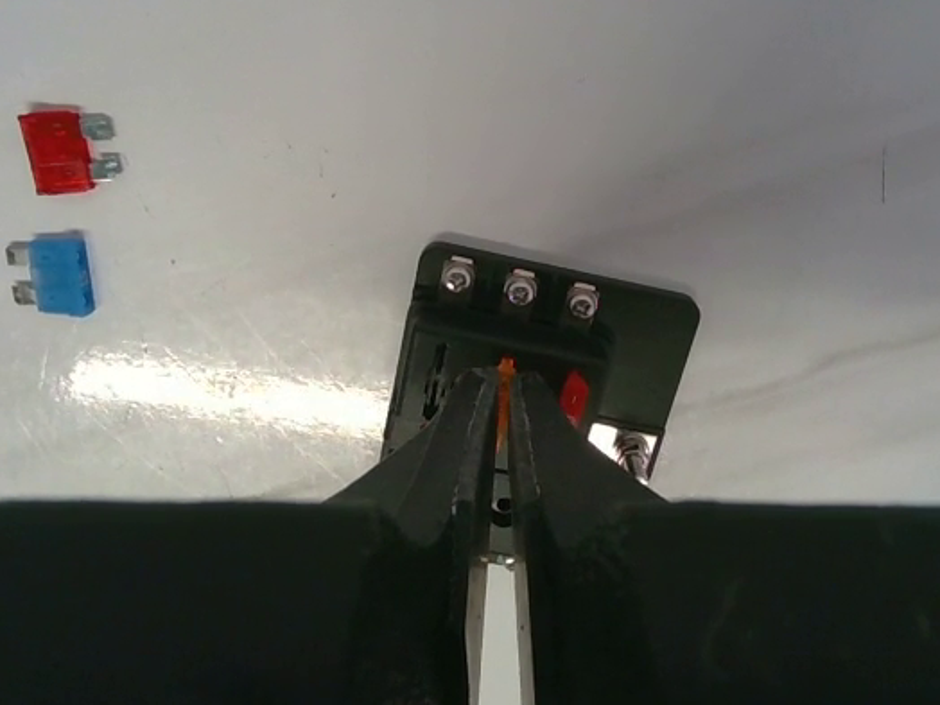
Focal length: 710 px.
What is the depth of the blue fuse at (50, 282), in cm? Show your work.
True span ≈ 1.9 cm
Edge pixels: (43, 235), (56, 312)
Span in the image = sqrt((56 - 43)^2 + (312 - 235)^2) = 78 px
Distance from the camera = focal length * true span / span in the image = 710 * 1.9 / 78 = 17.3 cm
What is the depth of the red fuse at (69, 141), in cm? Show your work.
True span ≈ 1.8 cm
Edge pixels: (62, 110), (82, 190)
Span in the image = sqrt((82 - 62)^2 + (190 - 110)^2) = 82 px
Distance from the camera = focal length * true span / span in the image = 710 * 1.8 / 82 = 15.6 cm
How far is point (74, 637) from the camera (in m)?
0.030
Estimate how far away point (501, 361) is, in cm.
16.9
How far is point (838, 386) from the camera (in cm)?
18.7
